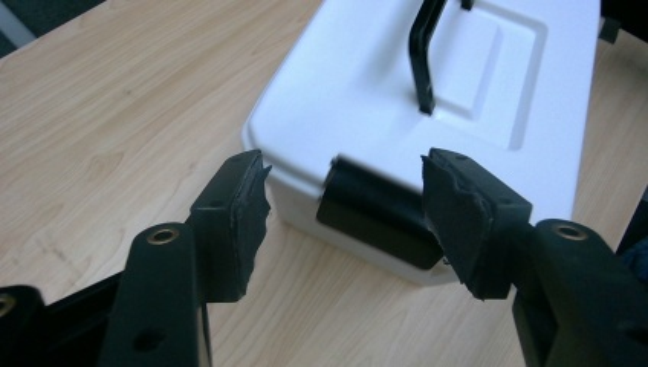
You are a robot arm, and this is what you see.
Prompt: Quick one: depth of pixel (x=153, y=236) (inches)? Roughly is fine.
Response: 3

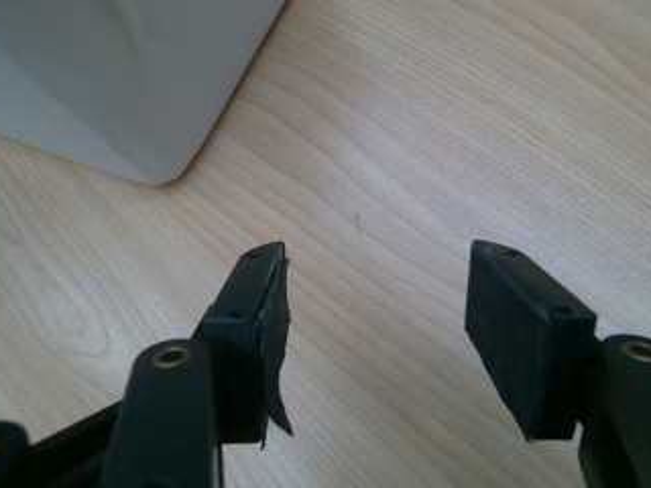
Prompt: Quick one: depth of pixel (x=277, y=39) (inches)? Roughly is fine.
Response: 8

